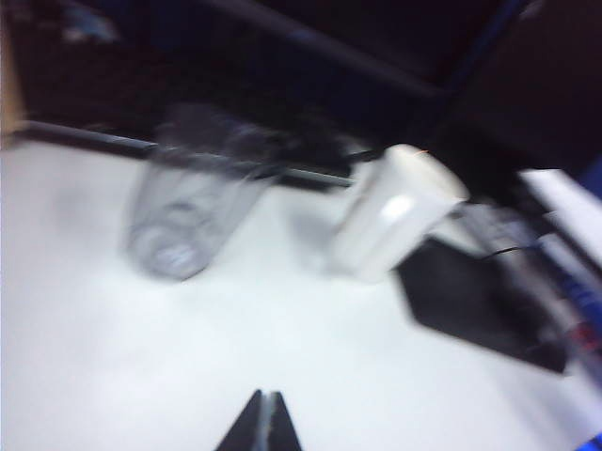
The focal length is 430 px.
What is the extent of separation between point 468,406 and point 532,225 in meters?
0.408

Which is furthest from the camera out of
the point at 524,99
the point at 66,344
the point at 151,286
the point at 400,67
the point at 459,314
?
the point at 524,99

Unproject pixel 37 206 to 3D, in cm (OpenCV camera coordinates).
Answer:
(-18.3, -1.4, 28.9)

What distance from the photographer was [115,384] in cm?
23.0

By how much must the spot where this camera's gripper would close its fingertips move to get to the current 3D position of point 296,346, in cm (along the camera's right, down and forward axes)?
(0.0, 5.2, 22.5)

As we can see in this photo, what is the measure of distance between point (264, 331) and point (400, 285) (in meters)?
0.205

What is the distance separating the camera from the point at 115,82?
1.251 ft

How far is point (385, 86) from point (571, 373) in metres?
0.519

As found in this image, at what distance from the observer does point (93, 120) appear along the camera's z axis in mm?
350

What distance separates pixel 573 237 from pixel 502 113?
0.220 m

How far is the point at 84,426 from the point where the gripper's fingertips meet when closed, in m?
0.161

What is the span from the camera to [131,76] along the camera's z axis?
40.2 cm

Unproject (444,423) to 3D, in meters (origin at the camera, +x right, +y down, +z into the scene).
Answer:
(0.109, 0.158, 0.345)

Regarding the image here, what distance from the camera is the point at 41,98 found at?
323 millimetres

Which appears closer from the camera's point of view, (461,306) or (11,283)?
(11,283)

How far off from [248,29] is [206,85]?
12.1cm

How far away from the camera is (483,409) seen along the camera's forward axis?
38.5 centimetres

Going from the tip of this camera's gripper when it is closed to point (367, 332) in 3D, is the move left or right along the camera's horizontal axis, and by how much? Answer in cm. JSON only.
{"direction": "right", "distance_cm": 6.1}

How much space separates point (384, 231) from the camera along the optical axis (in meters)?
0.391

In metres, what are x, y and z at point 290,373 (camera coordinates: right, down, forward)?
(-0.013, 0.103, 0.299)

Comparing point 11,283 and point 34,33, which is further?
point 34,33

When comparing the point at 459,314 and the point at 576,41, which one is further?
the point at 576,41

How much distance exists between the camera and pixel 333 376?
0.319 meters

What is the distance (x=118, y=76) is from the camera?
1.285 ft

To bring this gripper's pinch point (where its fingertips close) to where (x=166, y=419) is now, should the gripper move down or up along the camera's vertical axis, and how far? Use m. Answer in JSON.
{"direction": "down", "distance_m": 0.066}

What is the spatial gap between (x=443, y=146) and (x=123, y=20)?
502mm

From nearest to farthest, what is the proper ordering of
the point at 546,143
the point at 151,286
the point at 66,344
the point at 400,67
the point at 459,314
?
the point at 66,344, the point at 151,286, the point at 459,314, the point at 400,67, the point at 546,143
